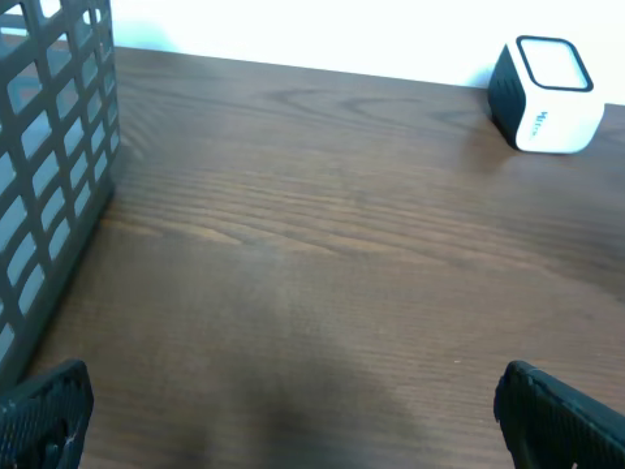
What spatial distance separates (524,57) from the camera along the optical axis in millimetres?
459

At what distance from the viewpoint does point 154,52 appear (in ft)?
1.748

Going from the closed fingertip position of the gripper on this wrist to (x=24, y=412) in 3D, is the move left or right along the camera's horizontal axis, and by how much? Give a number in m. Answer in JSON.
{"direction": "left", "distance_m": 0.047}

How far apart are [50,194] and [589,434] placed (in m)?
0.248

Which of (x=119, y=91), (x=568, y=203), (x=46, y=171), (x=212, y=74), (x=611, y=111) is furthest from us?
(x=611, y=111)

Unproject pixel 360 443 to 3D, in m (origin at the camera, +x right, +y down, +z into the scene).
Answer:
(0.024, 0.108, 0.220)

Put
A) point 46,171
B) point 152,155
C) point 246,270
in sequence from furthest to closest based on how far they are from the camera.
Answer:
point 152,155 → point 246,270 → point 46,171

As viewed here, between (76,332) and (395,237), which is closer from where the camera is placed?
(76,332)

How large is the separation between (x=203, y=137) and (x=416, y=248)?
8.83 inches

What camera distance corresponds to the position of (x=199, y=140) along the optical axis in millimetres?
402

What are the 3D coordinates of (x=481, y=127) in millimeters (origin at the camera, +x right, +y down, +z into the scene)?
(195, -125, 501)

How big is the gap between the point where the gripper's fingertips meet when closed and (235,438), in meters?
0.140

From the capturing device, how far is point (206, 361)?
0.239 meters

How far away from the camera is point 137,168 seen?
0.356 metres

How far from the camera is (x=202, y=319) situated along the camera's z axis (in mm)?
259

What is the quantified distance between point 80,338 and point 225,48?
43.2cm

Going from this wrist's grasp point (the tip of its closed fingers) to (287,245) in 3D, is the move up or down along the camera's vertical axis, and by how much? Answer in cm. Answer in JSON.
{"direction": "up", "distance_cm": 2.6}

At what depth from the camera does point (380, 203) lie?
0.368 metres

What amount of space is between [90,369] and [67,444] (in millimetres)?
156

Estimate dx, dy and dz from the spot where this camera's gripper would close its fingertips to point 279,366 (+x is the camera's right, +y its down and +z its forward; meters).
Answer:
(-0.014, 0.043, 0.149)

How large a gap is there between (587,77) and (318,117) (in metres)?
0.284

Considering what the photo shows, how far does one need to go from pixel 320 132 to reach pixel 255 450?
0.319m

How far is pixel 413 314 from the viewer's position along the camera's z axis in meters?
0.286

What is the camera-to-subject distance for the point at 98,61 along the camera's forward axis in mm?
269

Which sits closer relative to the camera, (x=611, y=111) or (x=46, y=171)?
(x=46, y=171)

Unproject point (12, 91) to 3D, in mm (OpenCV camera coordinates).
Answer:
(-142, -68, 191)

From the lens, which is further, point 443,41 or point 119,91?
point 443,41
